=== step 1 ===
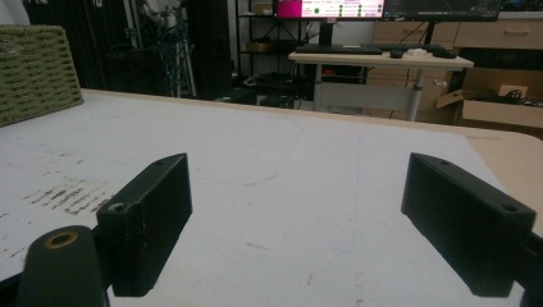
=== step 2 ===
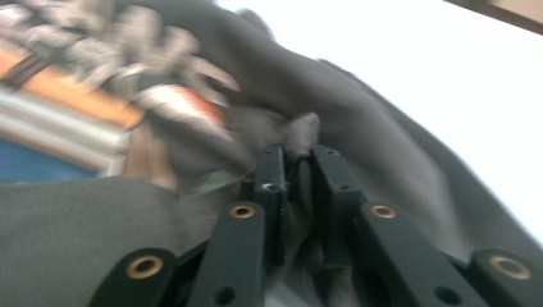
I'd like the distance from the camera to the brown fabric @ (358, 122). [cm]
10.5 centimeters
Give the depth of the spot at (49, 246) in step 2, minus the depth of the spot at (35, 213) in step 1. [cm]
-13.1 centimeters
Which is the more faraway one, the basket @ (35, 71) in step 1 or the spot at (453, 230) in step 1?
the basket @ (35, 71) in step 1
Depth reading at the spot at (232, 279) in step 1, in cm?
15.8 centimeters
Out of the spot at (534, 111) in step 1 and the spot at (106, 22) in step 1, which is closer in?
the spot at (534, 111) in step 1
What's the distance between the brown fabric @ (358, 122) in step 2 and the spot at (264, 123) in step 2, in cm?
3.7 centimeters
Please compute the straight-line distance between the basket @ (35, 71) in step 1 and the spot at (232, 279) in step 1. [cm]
43.8 centimeters
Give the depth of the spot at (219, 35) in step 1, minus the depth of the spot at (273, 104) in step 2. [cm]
222.0 centimeters
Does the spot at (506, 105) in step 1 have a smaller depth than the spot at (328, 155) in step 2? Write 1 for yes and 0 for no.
0
